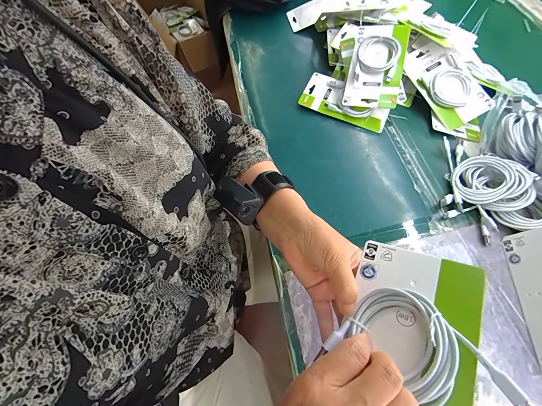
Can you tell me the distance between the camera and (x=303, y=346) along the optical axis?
0.335m

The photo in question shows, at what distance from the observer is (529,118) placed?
44.0 cm

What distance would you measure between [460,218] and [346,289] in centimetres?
31.9

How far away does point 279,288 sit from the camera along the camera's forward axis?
37.2cm

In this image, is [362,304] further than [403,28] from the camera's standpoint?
No

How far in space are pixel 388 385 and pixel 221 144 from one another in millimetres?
304

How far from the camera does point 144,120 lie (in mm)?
201

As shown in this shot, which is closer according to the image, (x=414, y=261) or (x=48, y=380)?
(x=48, y=380)

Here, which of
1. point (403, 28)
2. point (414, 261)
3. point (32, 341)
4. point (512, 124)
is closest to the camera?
point (32, 341)

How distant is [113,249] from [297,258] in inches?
6.63

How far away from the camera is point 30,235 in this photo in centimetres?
13.9

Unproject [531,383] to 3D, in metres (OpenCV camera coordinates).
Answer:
(0.320, 0.221, 0.315)

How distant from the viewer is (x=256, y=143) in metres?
0.351

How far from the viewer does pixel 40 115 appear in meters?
0.146

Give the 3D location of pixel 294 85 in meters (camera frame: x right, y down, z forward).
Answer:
(0.053, -0.269, 0.585)

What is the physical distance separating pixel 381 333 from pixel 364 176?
30.7 cm

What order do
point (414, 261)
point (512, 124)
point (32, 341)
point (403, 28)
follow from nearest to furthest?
point (32, 341), point (414, 261), point (512, 124), point (403, 28)

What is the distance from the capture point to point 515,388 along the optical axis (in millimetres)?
174

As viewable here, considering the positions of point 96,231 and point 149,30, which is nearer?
point 96,231

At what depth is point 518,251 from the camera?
0.379 m

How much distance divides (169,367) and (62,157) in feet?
0.712

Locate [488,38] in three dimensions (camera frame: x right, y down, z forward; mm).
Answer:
(688, -519, 810)

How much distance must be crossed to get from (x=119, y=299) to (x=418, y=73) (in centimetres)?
63.2
